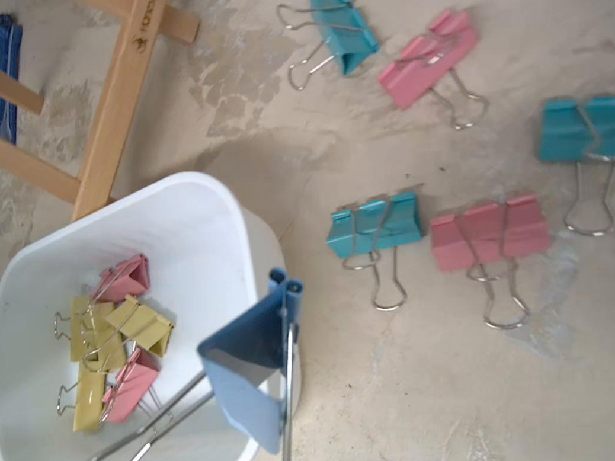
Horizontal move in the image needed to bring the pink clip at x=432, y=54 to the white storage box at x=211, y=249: left.
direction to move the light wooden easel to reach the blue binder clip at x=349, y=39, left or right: right
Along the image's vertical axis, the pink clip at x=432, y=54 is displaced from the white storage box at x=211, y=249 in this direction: up.
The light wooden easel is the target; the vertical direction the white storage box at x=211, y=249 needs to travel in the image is up.
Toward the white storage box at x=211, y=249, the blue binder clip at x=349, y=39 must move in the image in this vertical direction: down.
